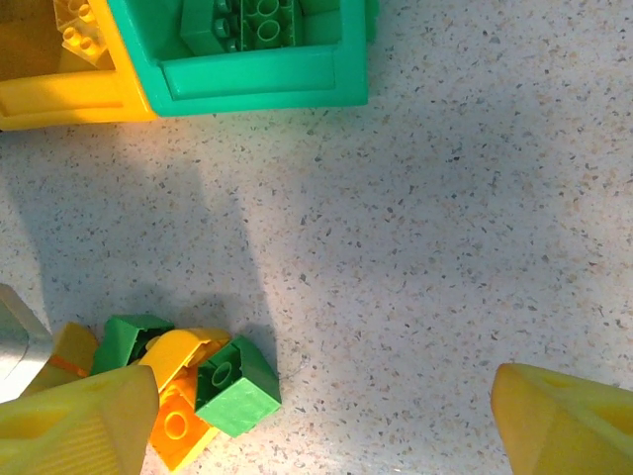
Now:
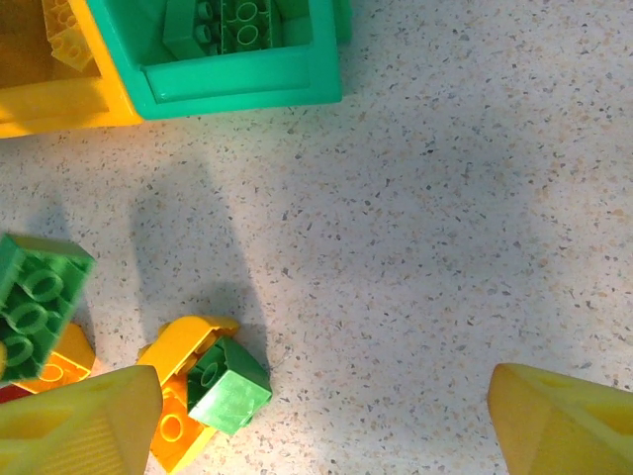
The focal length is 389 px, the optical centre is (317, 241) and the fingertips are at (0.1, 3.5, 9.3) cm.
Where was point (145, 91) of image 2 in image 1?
[162, 87]
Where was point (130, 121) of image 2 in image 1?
[143, 117]
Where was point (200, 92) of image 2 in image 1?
[218, 90]
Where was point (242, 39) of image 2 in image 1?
[263, 34]
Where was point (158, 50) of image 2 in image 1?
[175, 44]
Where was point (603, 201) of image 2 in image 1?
out of view
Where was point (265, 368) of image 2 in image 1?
[279, 376]
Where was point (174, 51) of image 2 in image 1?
[191, 46]
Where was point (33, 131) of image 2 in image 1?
[40, 124]
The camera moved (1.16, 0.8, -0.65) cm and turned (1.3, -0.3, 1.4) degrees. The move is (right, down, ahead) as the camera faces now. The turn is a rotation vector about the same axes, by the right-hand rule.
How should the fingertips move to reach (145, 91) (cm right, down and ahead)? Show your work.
Same point in image 1: (162, 87)
Lens distortion: small
Corrected for the turn = (162, 87) rotated by (-1.3, 0.3, -1.4) degrees = (162, 101)
Disparity in x = 162 − 145 = 17 px
Pixels from centre = 162 − 317 = -155 px
Depth = (focal length × move right − pixels from centre × move ahead) / disparity = (389 × 1.16 − (-155) × (-0.65)) / 17 = (451.24 − 100.75) / 17 = 350.49 / 17 = 20.6 cm
Right of the camera = (x − centre x) × depth / focal length = (145 − 317) × 20.6 / 389 = -9.1 cm
Down from the camera = (y − centre y) × depth / focal length = (91 − 241) × 20.6 / 389 = -7.9 cm
From the fingertips = (right, down, depth) − fingertips = (-9.1, -7.9, 20.6) − (0.1, 3.5, 9.3) = (-9.2, -11.4, 11.3) cm
Between the fingers? no
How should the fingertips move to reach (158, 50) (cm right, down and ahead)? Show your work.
Same point in image 1: (175, 44)
Lens distortion: small
Corrected for the turn = (175, 44) rotated by (-1.3, 0.3, -1.4) degrees = (174, 59)
Disparity in x = 174 − 158 = 16 px
Pixels from centre = 174 − 317 = -143 px
Depth = (focal length × move right − pixels from centre × move ahead) / disparity = (389 × 1.16 − (-143) × (-0.65)) / 16 = (451.24 − 92.95) / 16 = 358.29 / 16 = 22.4 cm
Right of the camera ≈ -9.3 cm
Down from the camera ≈ -11.1 cm
From the fingertips = (right, down, depth) − fingertips = (-9.3, -11.1, 22.4) − (0.1, 3.5, 9.3) = (-9.4, -14.6, 13.1) cm
Between the fingers? no
